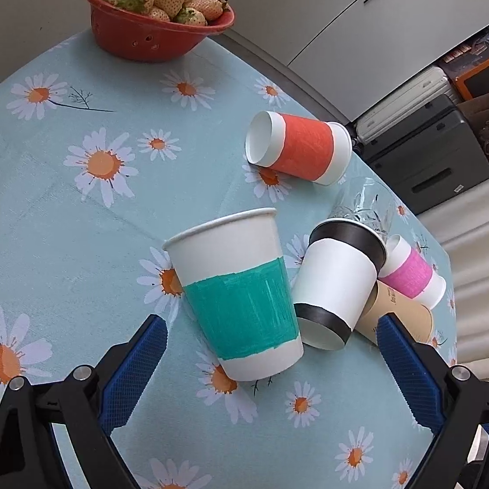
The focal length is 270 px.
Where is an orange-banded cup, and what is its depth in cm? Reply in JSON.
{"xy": [300, 149], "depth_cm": 24.0}
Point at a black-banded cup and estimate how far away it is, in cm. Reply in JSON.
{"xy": [339, 287], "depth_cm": 19.1}
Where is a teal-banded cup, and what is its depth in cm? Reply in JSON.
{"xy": [242, 300], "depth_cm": 13.8}
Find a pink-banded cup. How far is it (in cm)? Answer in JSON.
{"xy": [411, 272], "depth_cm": 28.6}
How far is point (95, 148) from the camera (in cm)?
16.8
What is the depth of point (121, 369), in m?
0.070
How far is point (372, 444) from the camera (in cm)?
22.5
